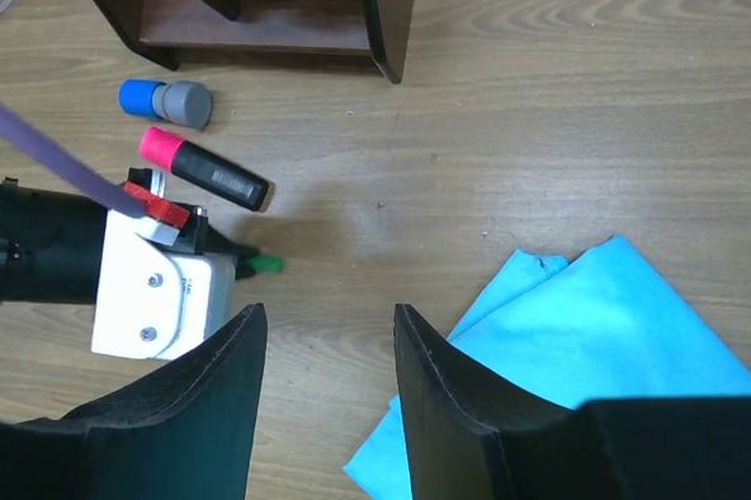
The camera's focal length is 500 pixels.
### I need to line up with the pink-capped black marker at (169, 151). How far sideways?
12.4 centimetres left

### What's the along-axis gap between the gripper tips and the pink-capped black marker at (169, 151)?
21.1 centimetres

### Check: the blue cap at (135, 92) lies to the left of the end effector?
yep

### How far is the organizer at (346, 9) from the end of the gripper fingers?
22.1 centimetres

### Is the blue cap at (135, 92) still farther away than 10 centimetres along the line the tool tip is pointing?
yep

